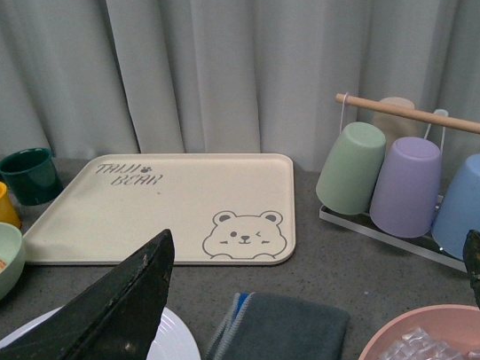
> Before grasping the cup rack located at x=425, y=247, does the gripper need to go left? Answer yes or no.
no
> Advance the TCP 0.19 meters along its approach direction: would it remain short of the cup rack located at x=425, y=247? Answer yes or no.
yes
